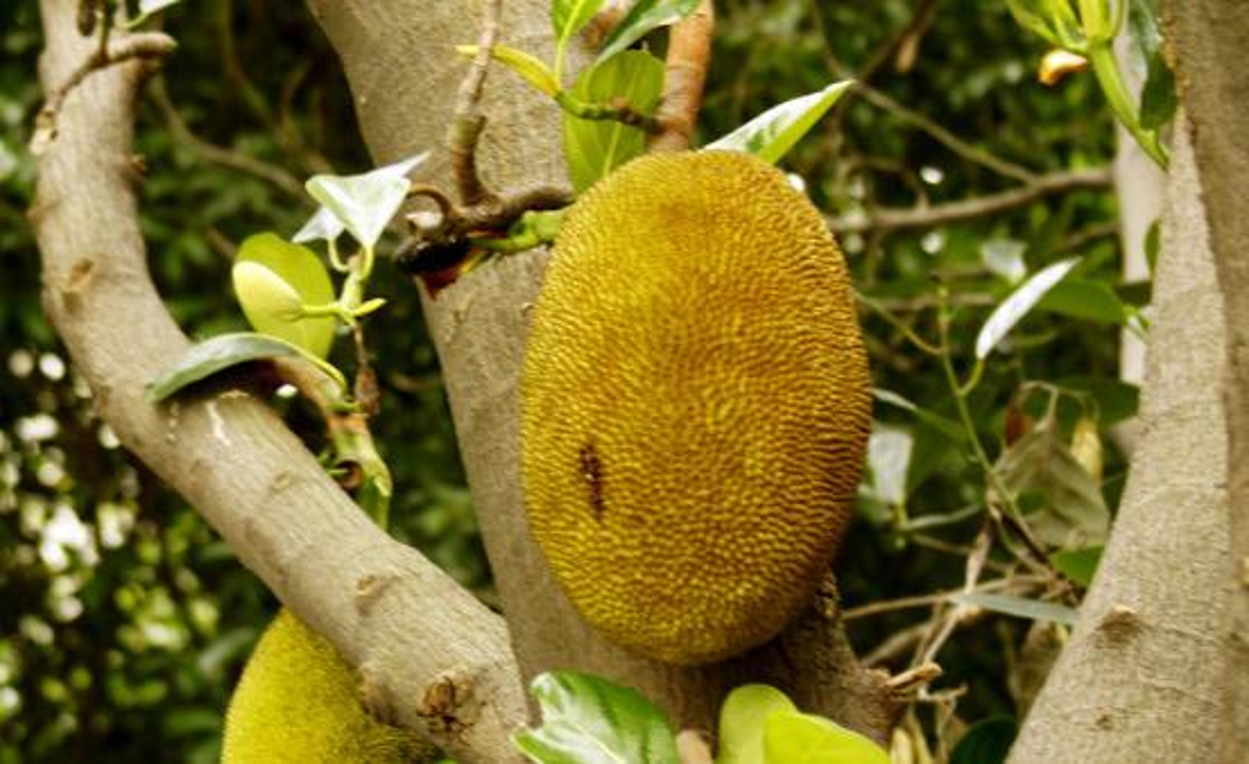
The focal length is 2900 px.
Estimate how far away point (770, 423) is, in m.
1.888
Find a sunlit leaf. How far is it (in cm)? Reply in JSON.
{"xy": [218, 360], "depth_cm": 227.5}
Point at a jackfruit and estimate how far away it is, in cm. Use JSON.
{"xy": [693, 405], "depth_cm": 188.5}
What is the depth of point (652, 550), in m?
1.880
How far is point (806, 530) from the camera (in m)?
1.893
